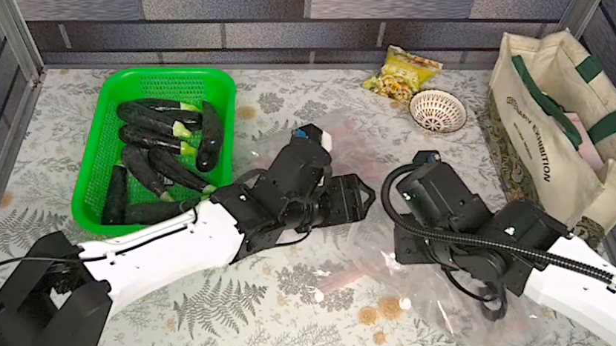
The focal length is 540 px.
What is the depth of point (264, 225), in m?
0.616
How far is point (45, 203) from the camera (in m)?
1.013
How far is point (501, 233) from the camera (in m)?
0.535
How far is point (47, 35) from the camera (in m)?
1.203
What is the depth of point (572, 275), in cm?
49.3
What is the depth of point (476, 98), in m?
1.182
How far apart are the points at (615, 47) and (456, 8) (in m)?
0.310
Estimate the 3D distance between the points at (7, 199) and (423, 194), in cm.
79.8
